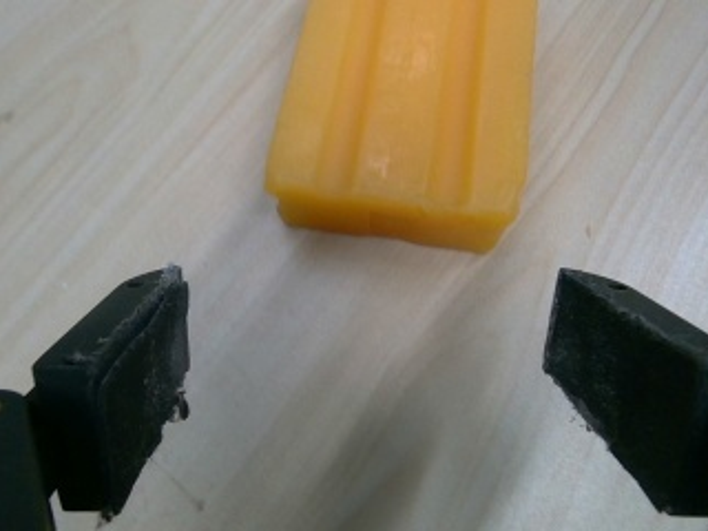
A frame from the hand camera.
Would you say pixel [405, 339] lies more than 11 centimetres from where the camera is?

Yes.

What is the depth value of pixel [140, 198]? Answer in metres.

0.166 metres.

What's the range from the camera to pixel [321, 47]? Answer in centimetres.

14.5 centimetres.

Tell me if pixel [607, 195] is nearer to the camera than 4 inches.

No.

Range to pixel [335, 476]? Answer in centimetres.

13.4 centimetres.

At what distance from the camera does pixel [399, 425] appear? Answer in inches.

5.4 inches.

